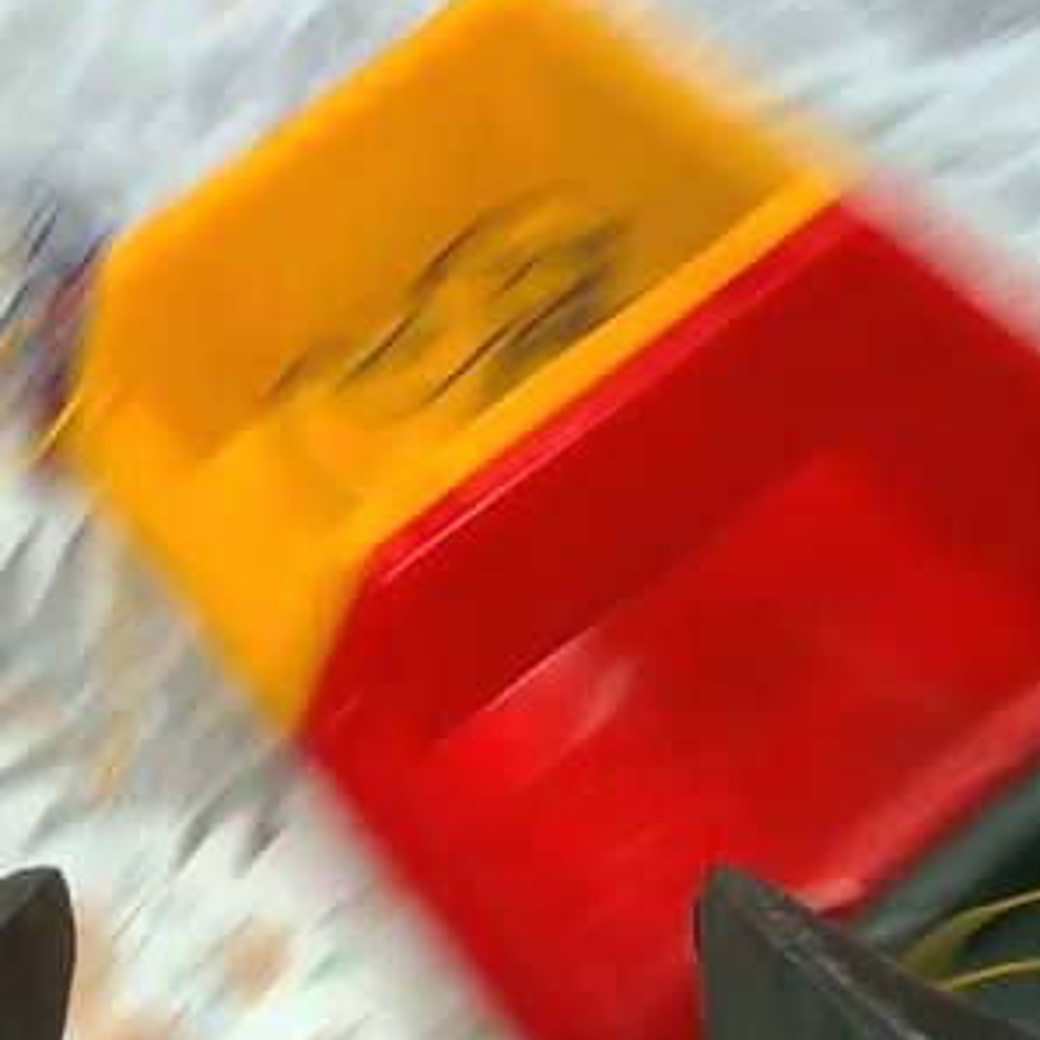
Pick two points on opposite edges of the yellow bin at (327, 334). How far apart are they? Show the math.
Real size ≈ 17.8 cm
Opposite edges: (145, 544), (655, 44)
Size in pixels = √((655 − 145)² + (544 − 44)²) = 714 px
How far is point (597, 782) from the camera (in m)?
0.345
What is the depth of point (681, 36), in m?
0.440
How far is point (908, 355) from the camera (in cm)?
30.7
